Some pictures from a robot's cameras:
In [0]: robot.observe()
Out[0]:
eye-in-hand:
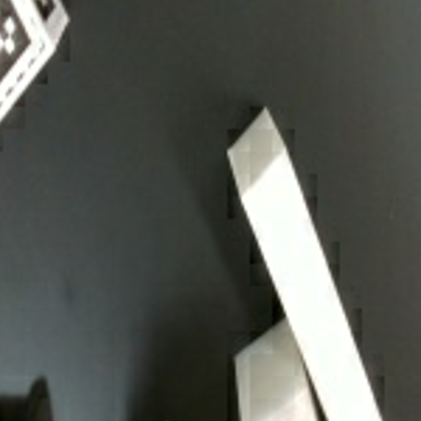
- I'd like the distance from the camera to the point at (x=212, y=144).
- Somewhere near 19.6 centimetres.
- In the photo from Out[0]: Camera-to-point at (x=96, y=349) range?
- Maybe 21.2 centimetres.
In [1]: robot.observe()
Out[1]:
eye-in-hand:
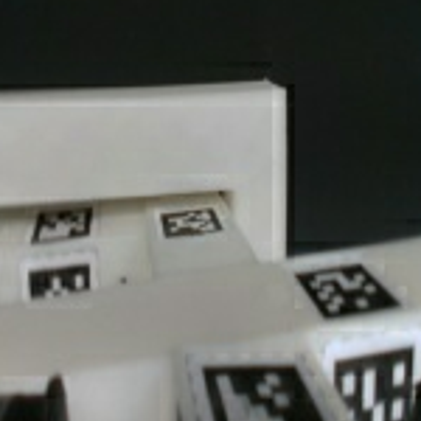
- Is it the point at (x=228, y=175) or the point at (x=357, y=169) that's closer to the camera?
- Closer: the point at (x=228, y=175)
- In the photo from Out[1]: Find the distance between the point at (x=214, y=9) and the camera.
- Its depth is about 17.9 centimetres.
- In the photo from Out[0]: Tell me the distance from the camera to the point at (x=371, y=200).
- About 21.4 centimetres from the camera.
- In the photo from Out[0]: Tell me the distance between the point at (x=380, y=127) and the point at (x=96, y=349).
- Looks like 14.5 centimetres.
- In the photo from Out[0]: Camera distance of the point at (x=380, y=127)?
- About 20.6 centimetres from the camera.
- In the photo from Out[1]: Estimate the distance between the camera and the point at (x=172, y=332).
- Estimated at 9.9 centimetres.
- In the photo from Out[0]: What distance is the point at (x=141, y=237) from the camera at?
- It's about 20.2 centimetres away.
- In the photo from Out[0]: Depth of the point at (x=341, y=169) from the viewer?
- Depth: 20.8 centimetres.
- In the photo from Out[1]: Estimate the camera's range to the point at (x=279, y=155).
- It's about 16.9 centimetres away.
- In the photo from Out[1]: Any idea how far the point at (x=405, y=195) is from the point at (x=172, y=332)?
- About 14.1 centimetres, straight-line.
